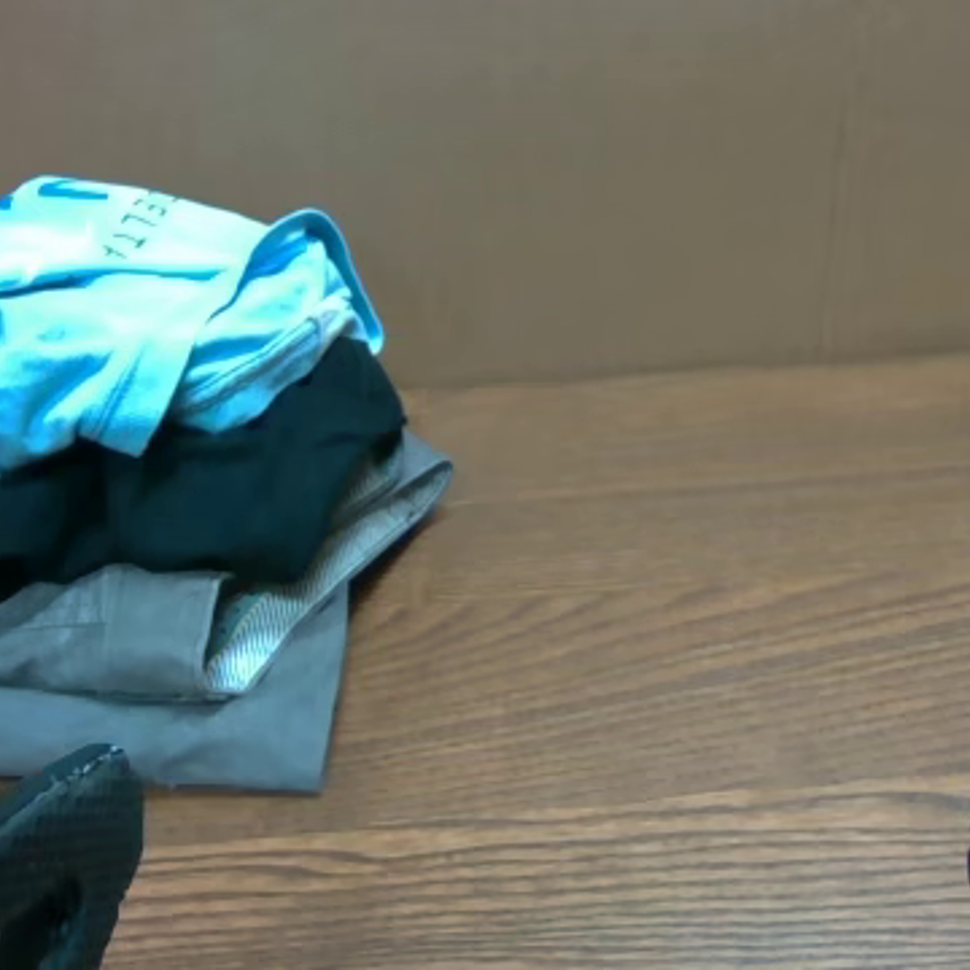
<question>Do you need to move left to be aligned with the black fabric seen at <222, 499>?</question>
<answer>yes</answer>
<question>How deep is the black fabric seen at <222, 499> relative to the fingertips, in the gripper's pointing direction?</question>
<answer>8.5 in</answer>
